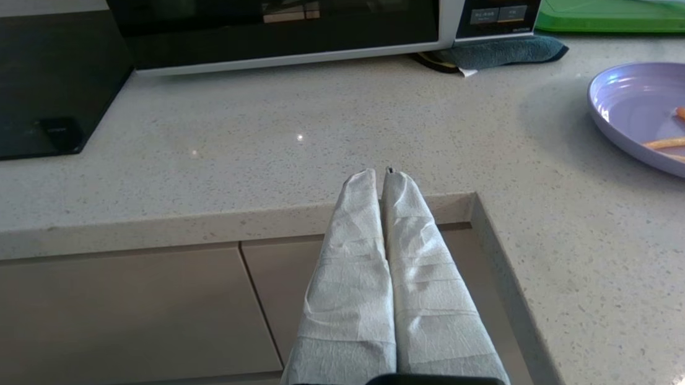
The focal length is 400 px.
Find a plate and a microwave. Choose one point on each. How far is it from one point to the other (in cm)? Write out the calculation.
Plate: pixel (638, 91), depth: about 42.0 cm
Microwave: pixel (200, 26), depth: about 44.0 cm
Offset in the image plane: about 47.7 cm
Depth offset = 44.0 - 42.0 = 2.0 cm
Distance = sqrt(offset in the image plane^2 + depth offset^2) = sqrt(47.7^2 + 2.0^2) = 47.7 cm
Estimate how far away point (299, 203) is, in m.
0.34
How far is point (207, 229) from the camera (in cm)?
34.0
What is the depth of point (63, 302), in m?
0.39
